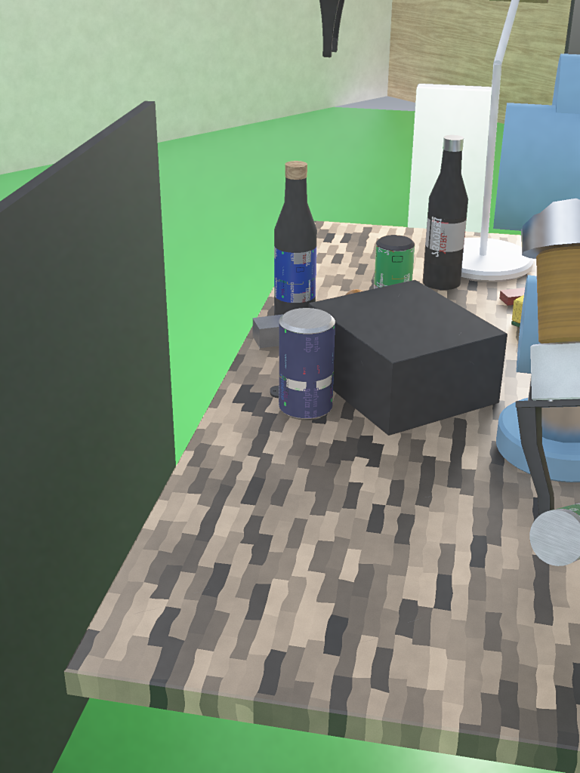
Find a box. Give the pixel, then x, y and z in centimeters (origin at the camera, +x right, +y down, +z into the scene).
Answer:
(412, 355), at (14.1, -3.5, 114.9)

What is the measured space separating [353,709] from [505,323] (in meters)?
0.785

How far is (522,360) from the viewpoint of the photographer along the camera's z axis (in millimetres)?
1058

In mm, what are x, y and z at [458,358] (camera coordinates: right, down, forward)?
(199, -33, 1181)

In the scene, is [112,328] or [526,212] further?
[112,328]

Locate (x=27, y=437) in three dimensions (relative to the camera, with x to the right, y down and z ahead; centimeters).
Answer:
(-37.0, 7.2, 141.4)

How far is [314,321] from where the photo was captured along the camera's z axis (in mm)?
1170

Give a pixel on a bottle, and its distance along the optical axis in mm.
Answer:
(294, 244), 1378 mm

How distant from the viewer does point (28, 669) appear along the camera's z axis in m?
1.498

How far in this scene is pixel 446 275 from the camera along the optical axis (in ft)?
5.097

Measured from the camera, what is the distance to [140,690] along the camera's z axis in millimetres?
837

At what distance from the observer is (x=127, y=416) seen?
1831 millimetres

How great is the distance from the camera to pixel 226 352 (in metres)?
2.985

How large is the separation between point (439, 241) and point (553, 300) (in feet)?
2.315

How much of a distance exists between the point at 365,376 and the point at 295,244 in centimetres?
27.2

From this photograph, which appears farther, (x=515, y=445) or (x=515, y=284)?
(x=515, y=284)

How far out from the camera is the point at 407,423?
1.185m

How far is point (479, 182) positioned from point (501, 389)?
1.983m

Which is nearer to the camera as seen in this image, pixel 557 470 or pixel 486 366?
pixel 557 470
